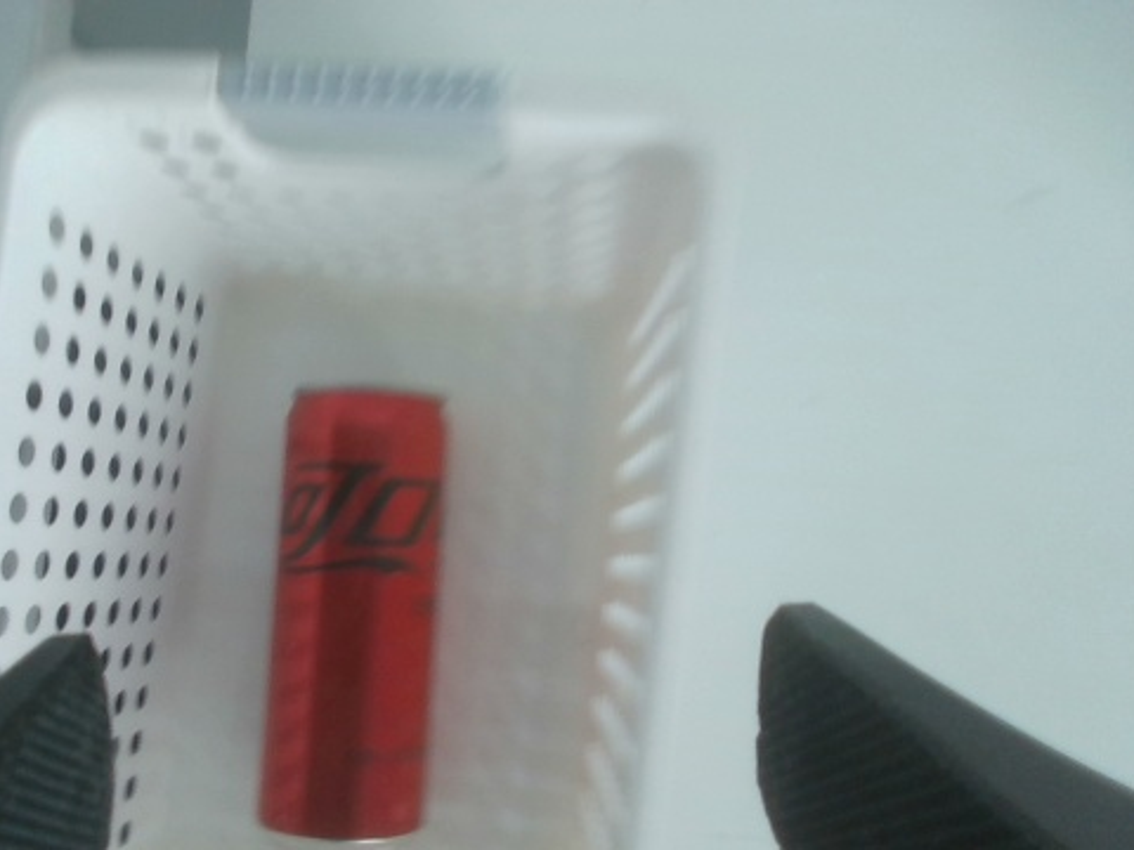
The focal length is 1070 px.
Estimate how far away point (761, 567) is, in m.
0.36
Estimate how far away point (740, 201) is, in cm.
38.0
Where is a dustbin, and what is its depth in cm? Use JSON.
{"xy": [83, 426], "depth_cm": 29.9}
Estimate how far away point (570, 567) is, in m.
0.36
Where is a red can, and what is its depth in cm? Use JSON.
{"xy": [357, 617], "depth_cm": 31.6}
